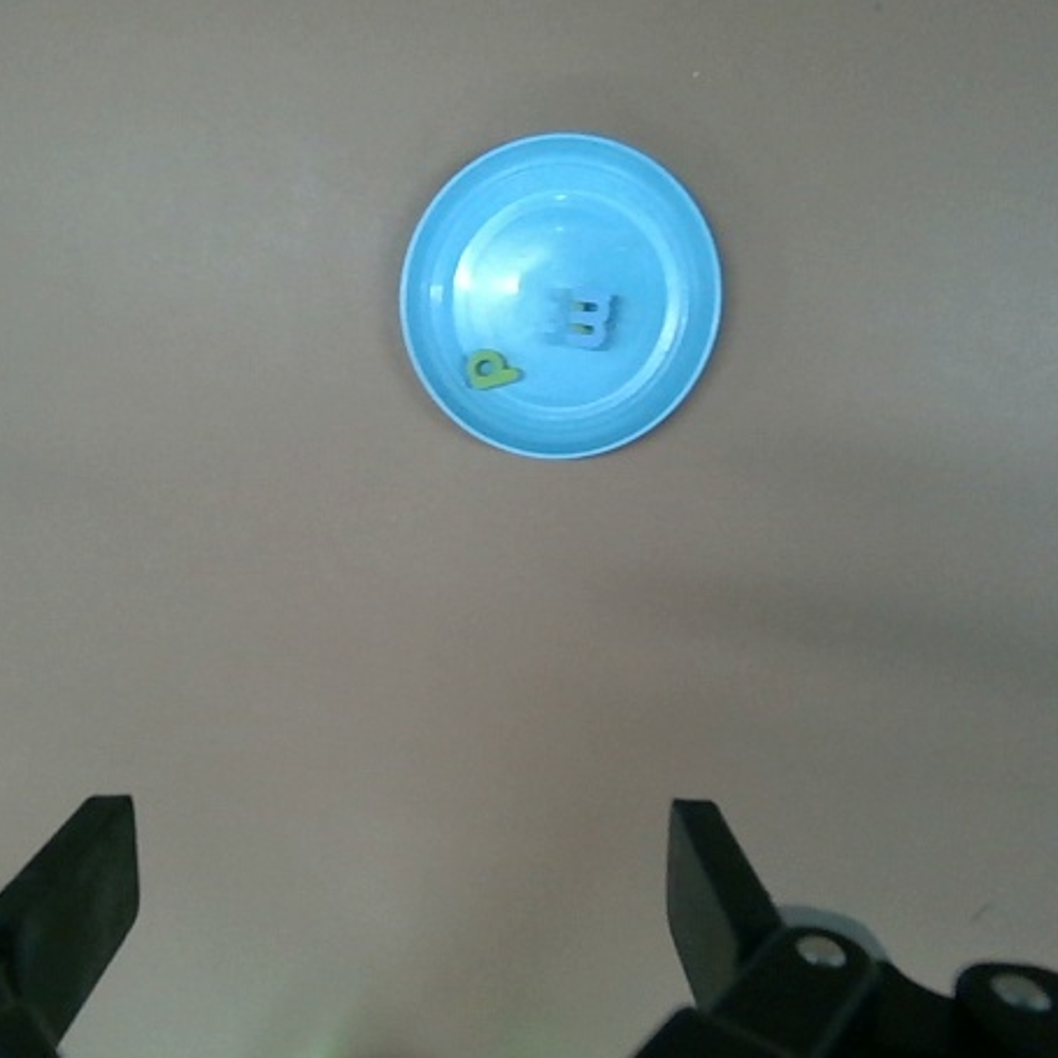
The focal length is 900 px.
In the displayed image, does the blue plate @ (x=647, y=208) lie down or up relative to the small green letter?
up

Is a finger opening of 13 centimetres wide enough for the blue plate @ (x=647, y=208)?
No

